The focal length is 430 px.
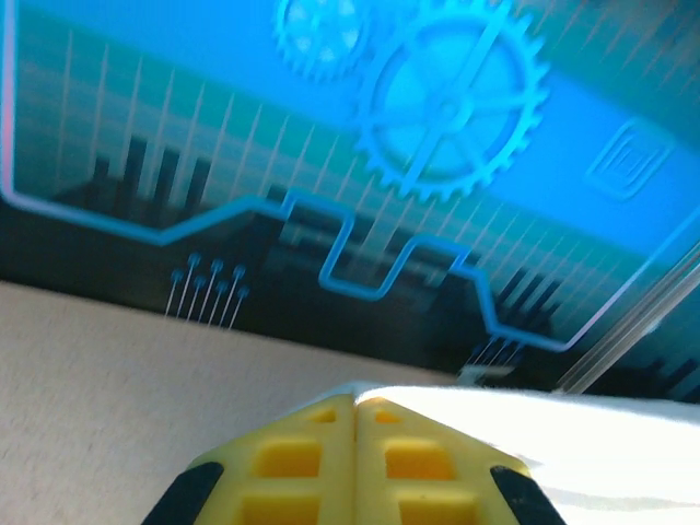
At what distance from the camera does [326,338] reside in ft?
2.67

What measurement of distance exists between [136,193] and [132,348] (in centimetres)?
23.6

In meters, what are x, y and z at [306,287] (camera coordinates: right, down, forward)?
(-0.075, 0.044, 0.740)

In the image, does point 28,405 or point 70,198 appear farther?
point 70,198

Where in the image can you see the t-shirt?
(580, 439)

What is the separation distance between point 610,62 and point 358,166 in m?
0.38

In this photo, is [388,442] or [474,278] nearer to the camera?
[388,442]

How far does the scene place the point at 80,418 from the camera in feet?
1.75

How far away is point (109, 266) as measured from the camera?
0.66 m

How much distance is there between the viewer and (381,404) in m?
0.08

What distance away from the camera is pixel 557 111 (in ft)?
2.05

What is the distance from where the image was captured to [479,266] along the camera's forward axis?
0.77m

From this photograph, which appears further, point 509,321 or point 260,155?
point 509,321

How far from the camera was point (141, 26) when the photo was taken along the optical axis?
0.49m

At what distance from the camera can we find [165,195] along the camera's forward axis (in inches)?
24.07

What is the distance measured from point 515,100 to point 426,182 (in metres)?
0.17

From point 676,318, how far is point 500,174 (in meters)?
0.51

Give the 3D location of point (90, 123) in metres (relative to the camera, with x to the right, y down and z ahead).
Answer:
(-0.334, -0.179, 0.542)
